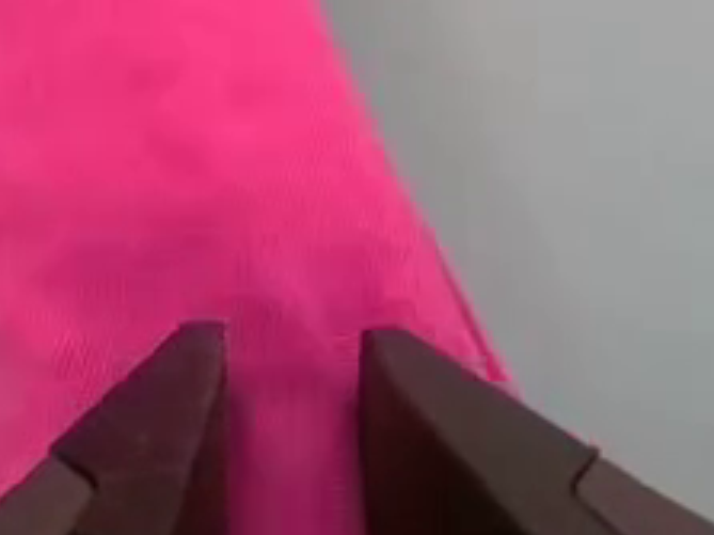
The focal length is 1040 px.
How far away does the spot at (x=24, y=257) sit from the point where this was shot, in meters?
0.125 m

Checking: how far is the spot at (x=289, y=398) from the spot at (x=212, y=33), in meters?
0.055 m

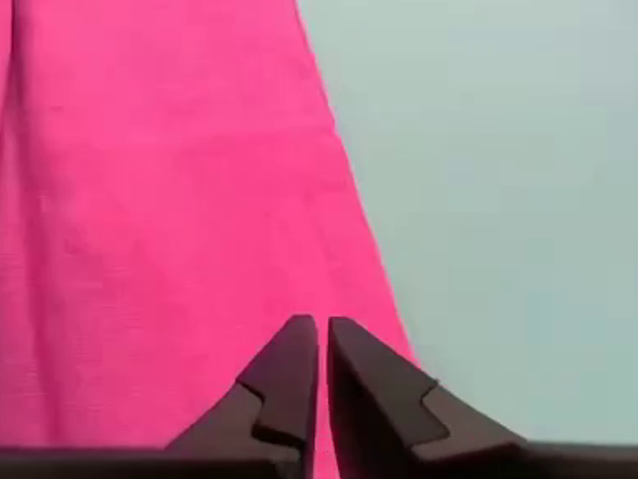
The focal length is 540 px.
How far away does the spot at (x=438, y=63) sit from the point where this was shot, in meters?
0.259 m

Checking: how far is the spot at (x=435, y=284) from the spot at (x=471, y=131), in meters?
0.077 m

